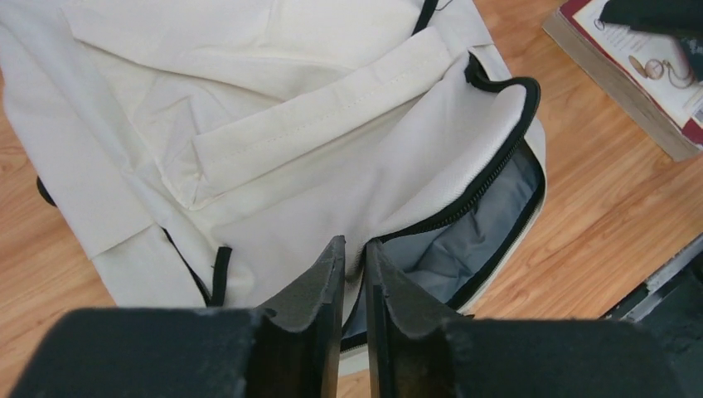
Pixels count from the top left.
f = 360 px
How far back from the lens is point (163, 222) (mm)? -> About 257 mm.
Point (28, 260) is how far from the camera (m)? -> About 0.274 m.
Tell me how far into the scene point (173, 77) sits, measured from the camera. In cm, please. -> About 27.4 cm.
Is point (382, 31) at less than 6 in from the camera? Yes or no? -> No.
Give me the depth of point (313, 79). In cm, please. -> About 28.1 cm.
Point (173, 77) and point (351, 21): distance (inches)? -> About 5.8 in.
